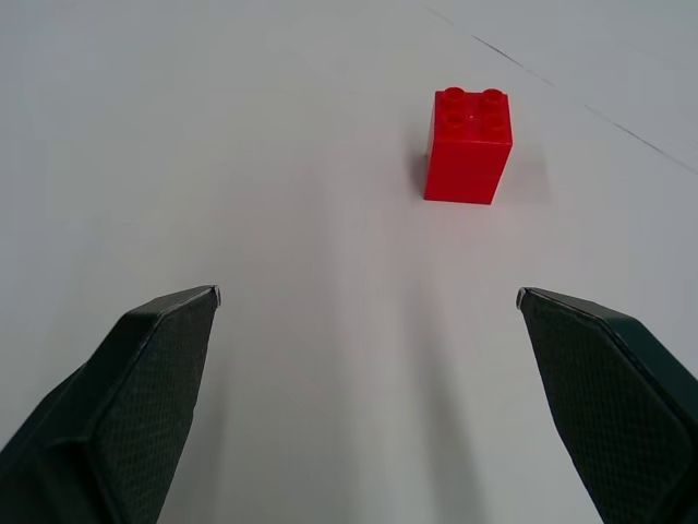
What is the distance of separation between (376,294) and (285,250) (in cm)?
4.6

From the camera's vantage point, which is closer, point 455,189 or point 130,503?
point 130,503

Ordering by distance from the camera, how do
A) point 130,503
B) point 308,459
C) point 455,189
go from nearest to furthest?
point 130,503 < point 308,459 < point 455,189

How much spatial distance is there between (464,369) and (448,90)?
113 mm

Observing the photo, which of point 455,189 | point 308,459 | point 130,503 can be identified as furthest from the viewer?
point 455,189

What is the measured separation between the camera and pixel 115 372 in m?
0.06

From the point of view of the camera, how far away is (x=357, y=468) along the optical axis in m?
0.14

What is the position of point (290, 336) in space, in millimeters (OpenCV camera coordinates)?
(-21, 29, 169)

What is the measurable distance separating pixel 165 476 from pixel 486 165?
0.520 ft

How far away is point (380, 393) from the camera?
0.511 ft

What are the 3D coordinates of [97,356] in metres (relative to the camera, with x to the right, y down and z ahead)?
(-0.037, 0.014, 0.064)

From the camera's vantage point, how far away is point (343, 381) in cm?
15.9

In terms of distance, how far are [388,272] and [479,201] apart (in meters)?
0.06

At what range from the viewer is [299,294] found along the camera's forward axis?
0.587 ft

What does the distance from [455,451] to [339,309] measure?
6.7 centimetres

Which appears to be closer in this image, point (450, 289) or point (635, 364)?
point (635, 364)

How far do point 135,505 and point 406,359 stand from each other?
4.46 inches

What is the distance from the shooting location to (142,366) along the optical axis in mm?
64

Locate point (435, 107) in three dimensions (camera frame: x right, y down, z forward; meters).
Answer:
(0.038, -0.064, 0.179)

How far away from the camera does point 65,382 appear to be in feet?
0.21

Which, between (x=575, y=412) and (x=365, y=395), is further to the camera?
(x=365, y=395)

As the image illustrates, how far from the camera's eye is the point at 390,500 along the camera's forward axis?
0.14m

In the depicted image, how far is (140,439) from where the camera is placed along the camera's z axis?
0.208 feet
